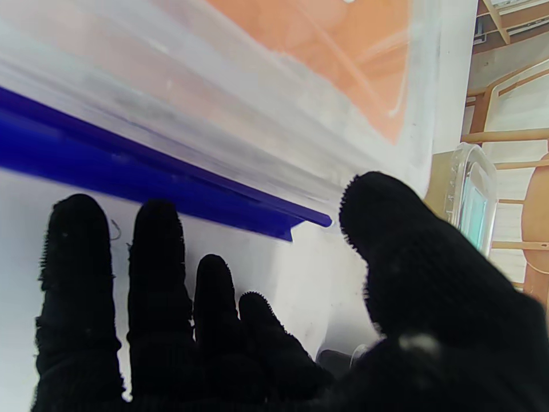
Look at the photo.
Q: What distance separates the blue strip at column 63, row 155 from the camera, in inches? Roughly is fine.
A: 4 in
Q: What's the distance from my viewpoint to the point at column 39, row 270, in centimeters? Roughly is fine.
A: 11 cm
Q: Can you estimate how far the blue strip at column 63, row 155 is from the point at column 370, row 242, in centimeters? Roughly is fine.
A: 11 cm
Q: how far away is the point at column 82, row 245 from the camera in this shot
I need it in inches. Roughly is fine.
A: 3 in
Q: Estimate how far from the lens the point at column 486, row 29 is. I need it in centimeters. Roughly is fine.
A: 62 cm
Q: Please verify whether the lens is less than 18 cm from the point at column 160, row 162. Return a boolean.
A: true
